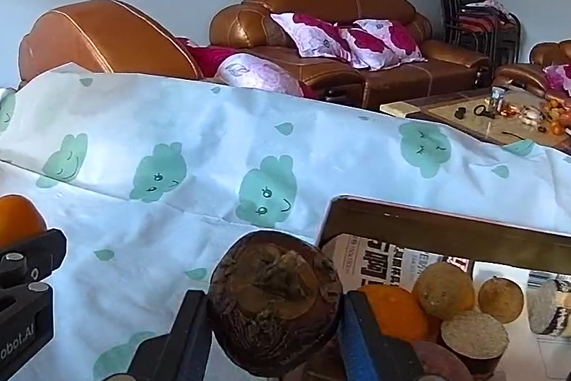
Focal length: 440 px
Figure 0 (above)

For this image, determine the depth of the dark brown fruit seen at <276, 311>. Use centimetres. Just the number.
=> 11.0
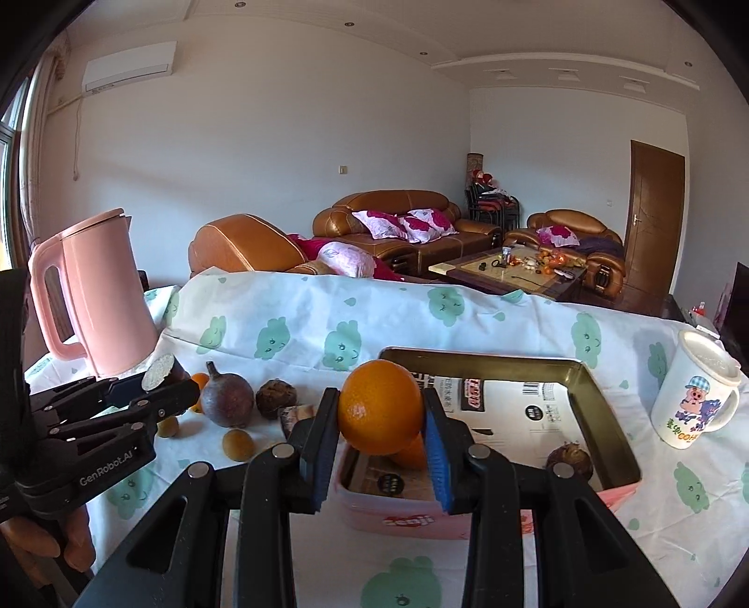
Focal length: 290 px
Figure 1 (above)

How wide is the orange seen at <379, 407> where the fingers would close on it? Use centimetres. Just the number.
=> 3.3
